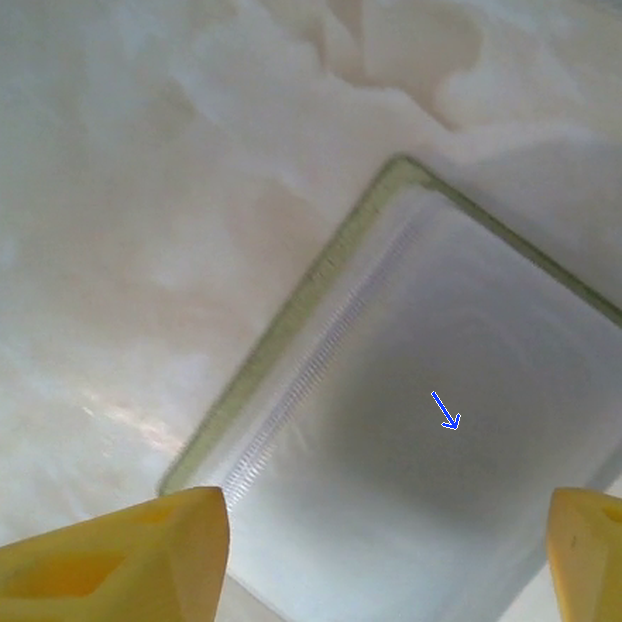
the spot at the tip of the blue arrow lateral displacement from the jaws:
right: 17 millimetres
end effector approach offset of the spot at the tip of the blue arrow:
41 millimetres
